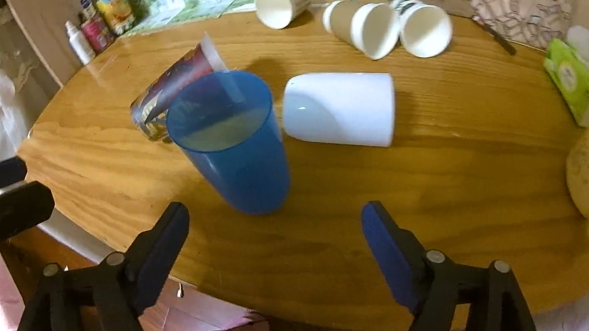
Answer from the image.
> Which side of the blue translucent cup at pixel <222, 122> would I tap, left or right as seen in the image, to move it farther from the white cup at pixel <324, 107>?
right
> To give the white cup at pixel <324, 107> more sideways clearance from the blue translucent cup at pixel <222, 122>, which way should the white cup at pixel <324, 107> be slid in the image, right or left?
right
